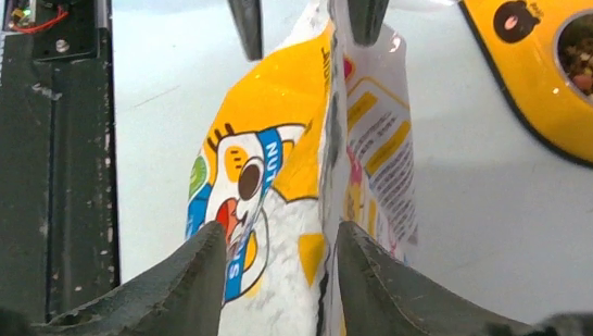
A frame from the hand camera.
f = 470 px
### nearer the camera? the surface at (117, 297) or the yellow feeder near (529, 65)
The surface at (117, 297)

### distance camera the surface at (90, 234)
About 44.0 cm

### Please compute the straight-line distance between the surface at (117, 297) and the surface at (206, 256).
About 3.2 cm

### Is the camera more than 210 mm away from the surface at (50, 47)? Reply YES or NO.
YES

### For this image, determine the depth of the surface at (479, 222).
About 46.3 cm

